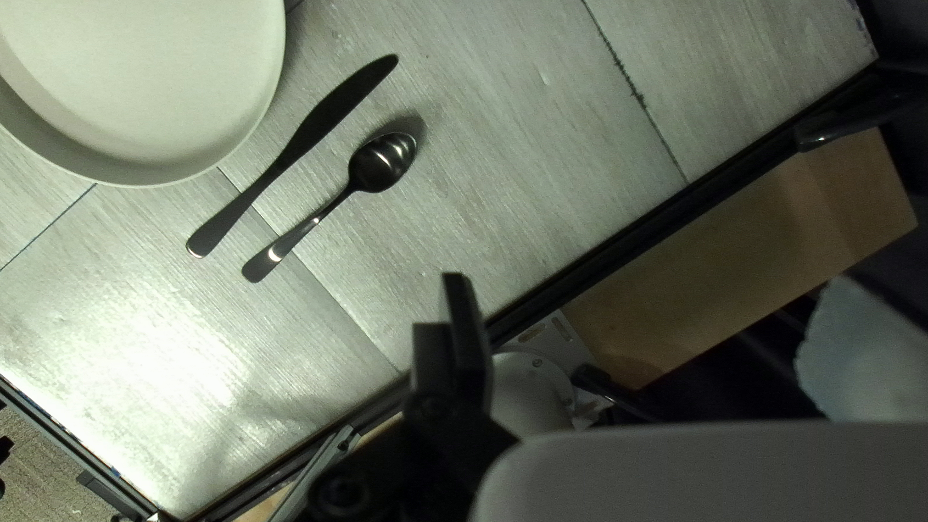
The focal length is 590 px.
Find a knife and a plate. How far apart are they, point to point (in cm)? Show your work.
Knife: at (354, 89), depth ≈ 47.3 cm
Plate: at (123, 83), depth ≈ 46.7 cm
Offset across the image ≈ 18.1 cm
Depth offset = 47.3 − 46.7 = 0.6 cm
Straight-line distance = √(offset across the image² + depth offset²) = √(18.1² + 0.6²) = 18.1 cm
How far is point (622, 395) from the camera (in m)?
0.567
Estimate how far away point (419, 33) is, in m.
0.458
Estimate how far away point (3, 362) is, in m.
0.568
